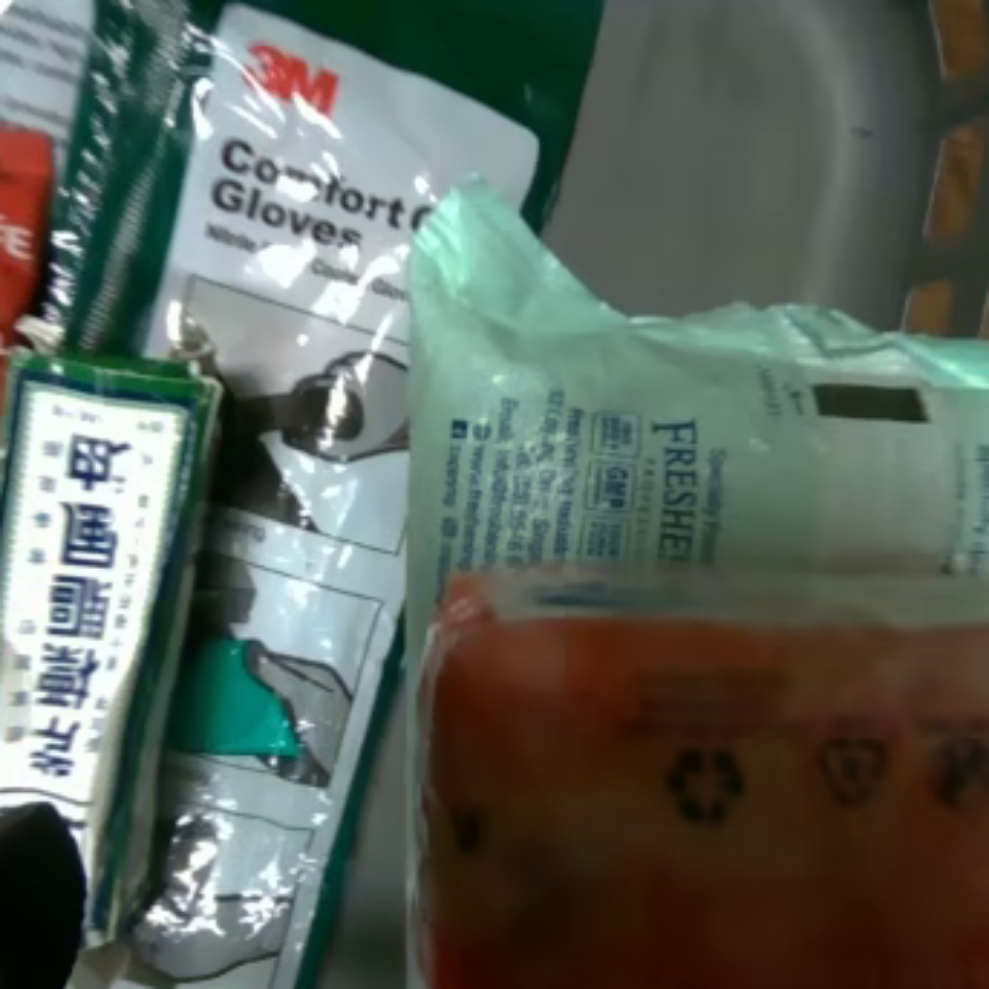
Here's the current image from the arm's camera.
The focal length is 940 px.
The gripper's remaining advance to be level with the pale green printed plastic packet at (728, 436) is 9 mm.
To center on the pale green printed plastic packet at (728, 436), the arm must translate right.
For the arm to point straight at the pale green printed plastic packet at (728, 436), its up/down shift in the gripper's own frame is 42 mm up.
